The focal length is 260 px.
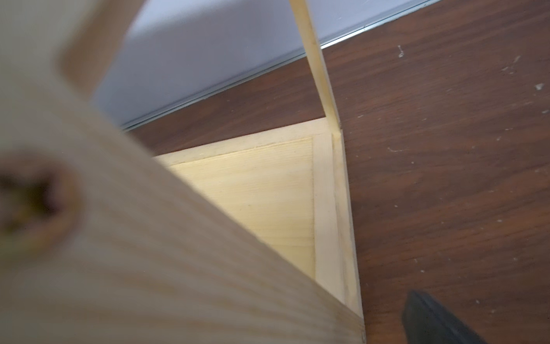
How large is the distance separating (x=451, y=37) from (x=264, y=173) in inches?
9.87

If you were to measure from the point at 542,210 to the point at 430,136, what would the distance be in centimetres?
8.9

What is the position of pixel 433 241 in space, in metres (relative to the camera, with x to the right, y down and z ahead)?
(0.117, 0.047, 0.197)

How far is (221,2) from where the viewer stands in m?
0.31

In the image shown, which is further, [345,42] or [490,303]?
[345,42]

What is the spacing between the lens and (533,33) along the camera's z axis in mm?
254

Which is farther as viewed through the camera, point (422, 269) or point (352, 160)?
point (352, 160)

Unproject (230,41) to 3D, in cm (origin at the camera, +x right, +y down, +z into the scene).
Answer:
(-6.0, -16.7, 34.9)

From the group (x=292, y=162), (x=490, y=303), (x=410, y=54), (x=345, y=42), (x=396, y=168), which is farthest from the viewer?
(x=345, y=42)

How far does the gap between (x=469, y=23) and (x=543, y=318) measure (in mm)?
274

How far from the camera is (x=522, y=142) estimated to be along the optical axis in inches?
8.20

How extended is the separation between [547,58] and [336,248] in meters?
0.25

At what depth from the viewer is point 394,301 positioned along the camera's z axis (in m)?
0.19

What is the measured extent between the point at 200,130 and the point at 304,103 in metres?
0.15

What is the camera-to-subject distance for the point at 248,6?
31.5cm

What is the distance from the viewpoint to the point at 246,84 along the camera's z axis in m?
0.38

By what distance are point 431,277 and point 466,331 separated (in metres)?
0.13

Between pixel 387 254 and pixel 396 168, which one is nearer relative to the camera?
pixel 387 254

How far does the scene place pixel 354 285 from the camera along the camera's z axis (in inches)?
7.63

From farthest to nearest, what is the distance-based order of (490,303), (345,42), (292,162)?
(345,42)
(292,162)
(490,303)

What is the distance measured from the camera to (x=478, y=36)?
0.907 feet

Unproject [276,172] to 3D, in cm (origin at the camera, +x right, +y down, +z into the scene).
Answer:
(0.2, 0.0, 26.9)

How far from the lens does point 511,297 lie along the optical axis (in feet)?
0.55
